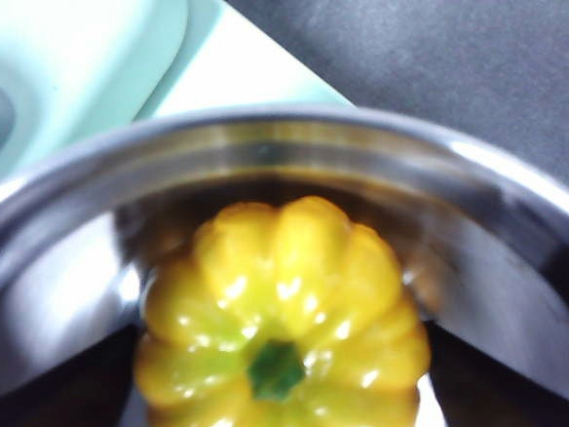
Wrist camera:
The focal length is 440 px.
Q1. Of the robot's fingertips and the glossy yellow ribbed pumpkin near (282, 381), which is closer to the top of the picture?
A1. the robot's fingertips

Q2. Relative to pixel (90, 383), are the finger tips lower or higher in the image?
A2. higher

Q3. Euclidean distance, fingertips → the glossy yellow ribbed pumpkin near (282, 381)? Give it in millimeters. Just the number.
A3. 34

